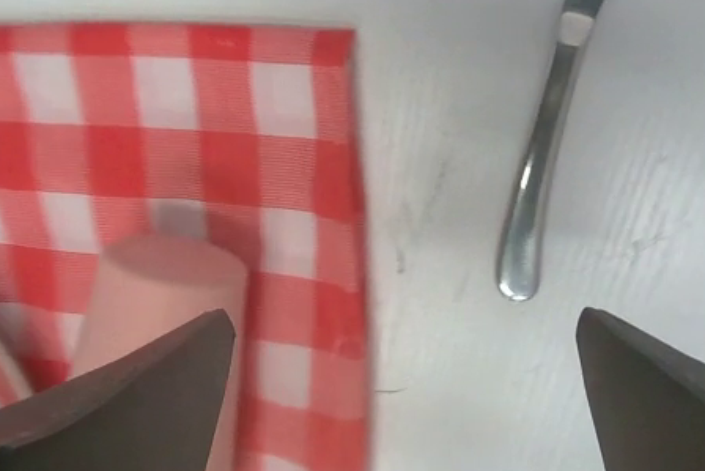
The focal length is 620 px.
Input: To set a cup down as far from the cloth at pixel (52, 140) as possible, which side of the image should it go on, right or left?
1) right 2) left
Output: 1
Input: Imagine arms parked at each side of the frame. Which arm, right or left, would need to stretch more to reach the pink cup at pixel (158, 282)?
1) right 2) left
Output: 1
